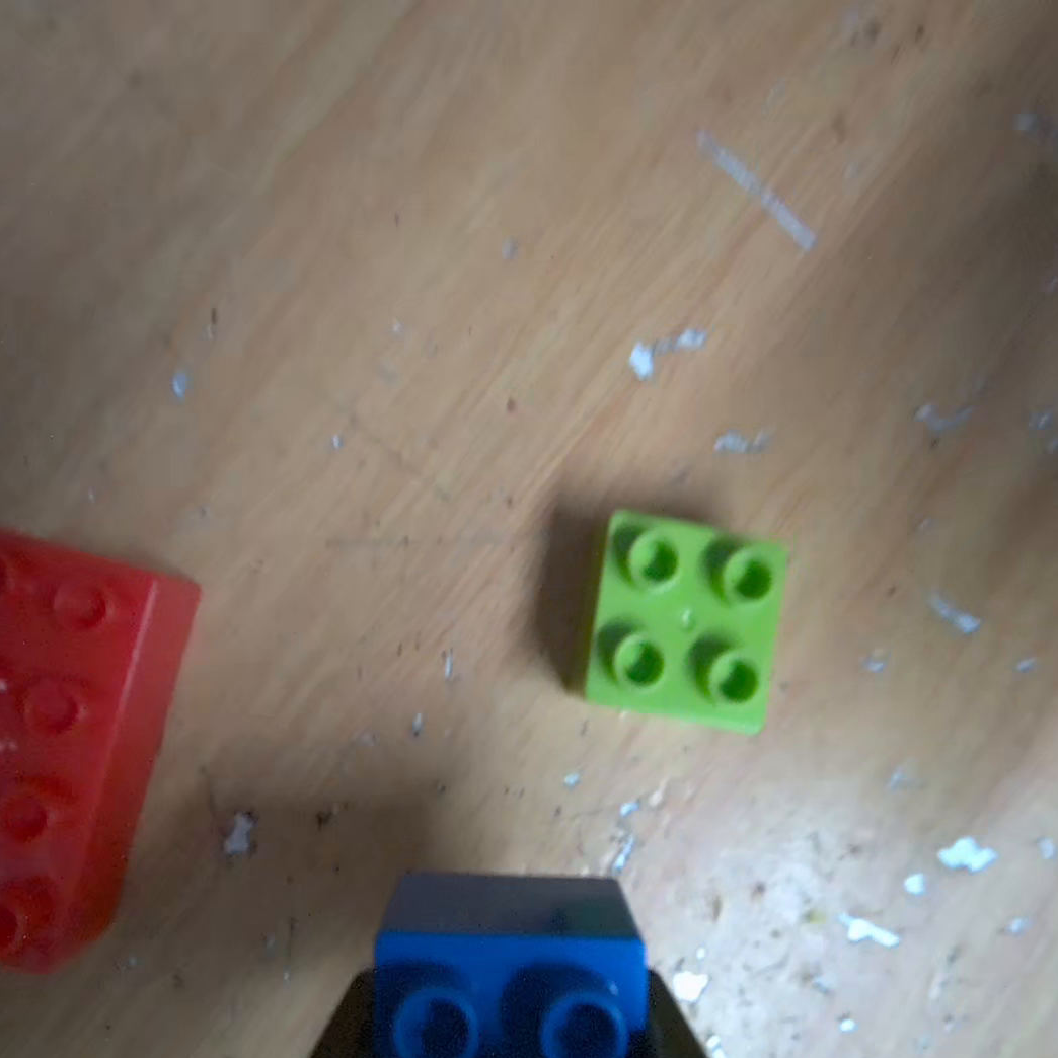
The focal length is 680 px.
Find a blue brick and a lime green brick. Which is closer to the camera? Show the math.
Blue brick: pixel (507, 1016), depth ≈ 7.7 cm
Lime green brick: pixel (680, 621), depth ≈ 11.6 cm
Compare the depths: 7.7 < 11.6
Closer: blue brick
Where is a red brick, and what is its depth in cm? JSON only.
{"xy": [29, 749], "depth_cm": 10.8}
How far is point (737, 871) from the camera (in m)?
0.133
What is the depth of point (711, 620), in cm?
11.6
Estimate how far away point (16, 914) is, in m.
0.104
